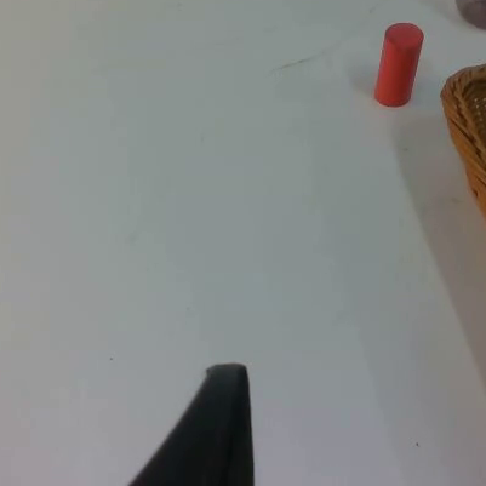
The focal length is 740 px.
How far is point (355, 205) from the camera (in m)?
0.534
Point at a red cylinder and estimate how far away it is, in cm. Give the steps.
Location: (404, 38)
Edge pixels: (392, 105), (406, 23)
Span in pixels = √((406 - 392)² + (105 - 23)²) = 83 px
True span ≈ 6.5 cm
Distance = focal length × true span / span in pixels = 740 × 6.5 / 83 = 58.0 cm
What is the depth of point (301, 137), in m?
0.582
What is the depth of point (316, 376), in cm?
44.1
